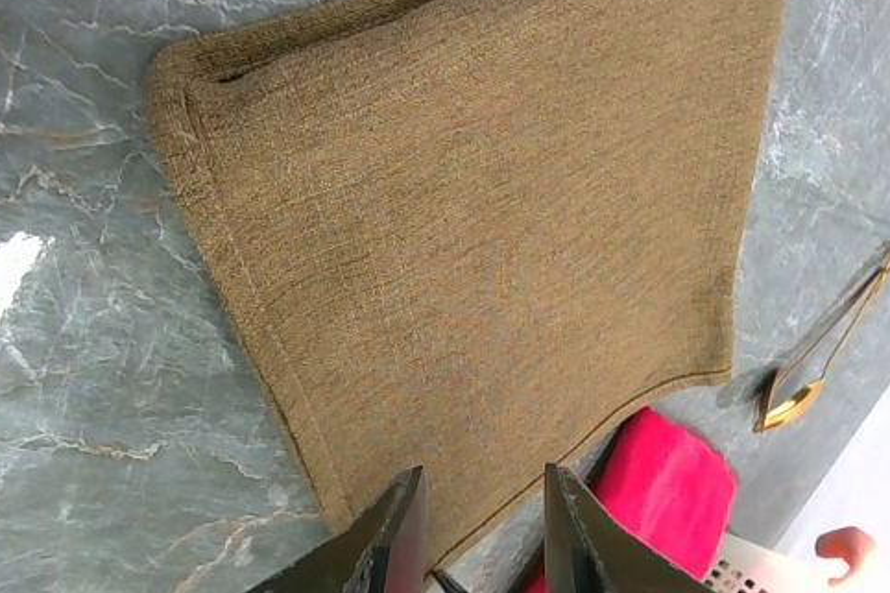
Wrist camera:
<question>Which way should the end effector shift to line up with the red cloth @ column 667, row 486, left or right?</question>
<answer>Looks like right.</answer>
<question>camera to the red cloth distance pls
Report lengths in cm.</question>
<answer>Its depth is about 42.5 cm.</answer>
